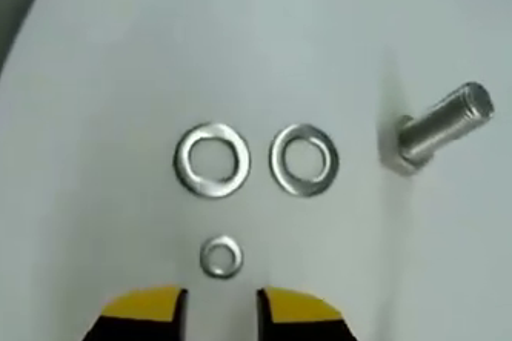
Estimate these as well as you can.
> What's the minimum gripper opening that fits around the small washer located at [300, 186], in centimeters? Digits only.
3.5
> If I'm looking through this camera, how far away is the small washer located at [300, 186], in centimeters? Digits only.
14.8
